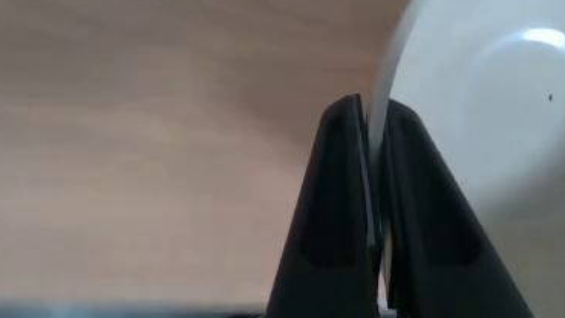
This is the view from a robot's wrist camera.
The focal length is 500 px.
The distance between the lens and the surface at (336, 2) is 18.6 cm.
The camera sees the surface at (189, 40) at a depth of 17.9 cm.
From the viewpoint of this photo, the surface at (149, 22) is 17.7 cm away.
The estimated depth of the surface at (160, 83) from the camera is 17.9 cm.
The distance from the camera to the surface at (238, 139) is 18.4 cm.
